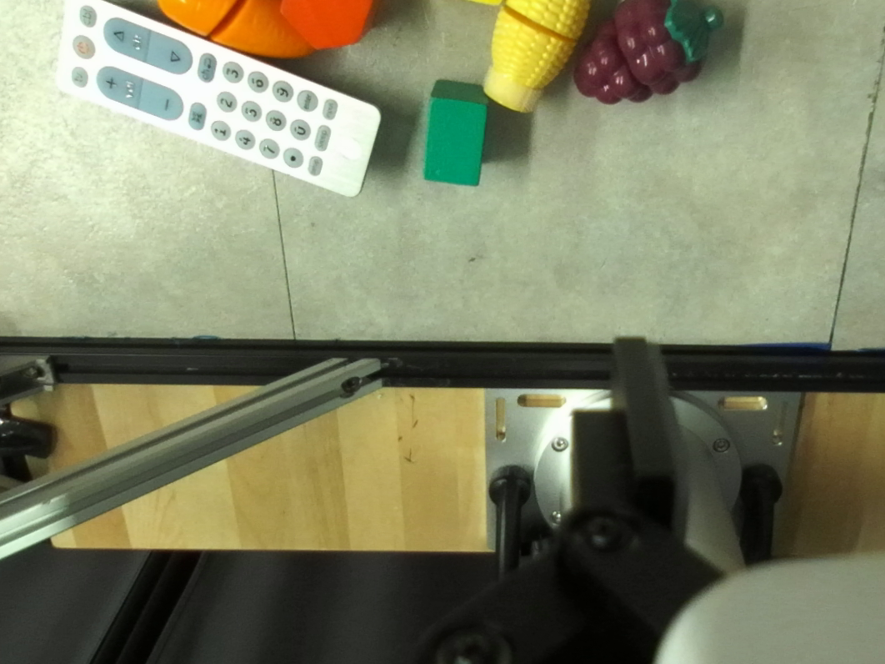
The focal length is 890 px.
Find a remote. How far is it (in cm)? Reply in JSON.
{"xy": [150, 71], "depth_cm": 41.7}
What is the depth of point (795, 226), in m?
0.48
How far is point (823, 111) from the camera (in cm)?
44.8
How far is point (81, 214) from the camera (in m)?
0.47
